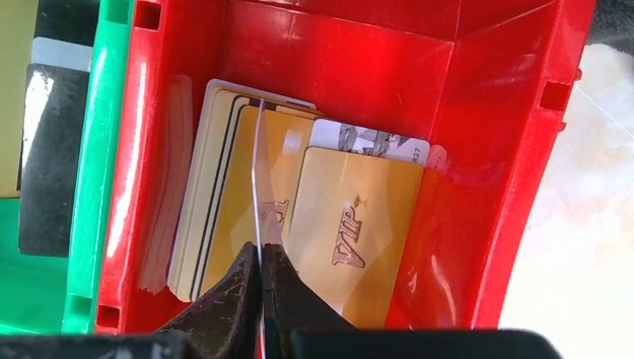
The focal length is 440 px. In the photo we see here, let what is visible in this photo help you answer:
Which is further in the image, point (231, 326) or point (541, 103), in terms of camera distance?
point (541, 103)

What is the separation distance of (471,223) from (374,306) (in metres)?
0.078

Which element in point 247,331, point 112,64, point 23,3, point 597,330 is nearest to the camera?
point 247,331

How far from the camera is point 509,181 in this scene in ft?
0.421

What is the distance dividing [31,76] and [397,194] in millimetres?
163

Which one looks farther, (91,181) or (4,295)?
(4,295)

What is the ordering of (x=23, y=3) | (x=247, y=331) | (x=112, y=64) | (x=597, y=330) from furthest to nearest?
(x=597, y=330) > (x=23, y=3) > (x=112, y=64) > (x=247, y=331)

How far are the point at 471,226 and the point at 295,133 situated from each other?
7.7 cm

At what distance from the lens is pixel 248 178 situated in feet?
0.554

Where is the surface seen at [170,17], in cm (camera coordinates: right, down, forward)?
(-4.1, -4.5, 12.0)

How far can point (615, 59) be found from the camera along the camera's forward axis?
0.202 metres

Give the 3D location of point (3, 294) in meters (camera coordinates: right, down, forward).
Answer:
(-0.139, 0.051, 0.180)

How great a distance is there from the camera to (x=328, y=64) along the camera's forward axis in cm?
19.3

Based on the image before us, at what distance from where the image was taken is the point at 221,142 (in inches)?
6.43

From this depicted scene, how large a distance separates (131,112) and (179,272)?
74 millimetres

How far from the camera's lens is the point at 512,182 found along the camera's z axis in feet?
0.421

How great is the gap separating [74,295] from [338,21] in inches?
5.78

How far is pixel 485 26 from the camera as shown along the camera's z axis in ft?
0.523

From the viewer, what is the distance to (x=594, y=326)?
22.0 cm

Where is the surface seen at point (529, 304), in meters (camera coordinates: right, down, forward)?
(0.101, 0.060, 0.217)

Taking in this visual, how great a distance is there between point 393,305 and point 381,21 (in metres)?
0.123

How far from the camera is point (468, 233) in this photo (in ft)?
0.477

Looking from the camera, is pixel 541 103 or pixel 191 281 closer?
pixel 541 103
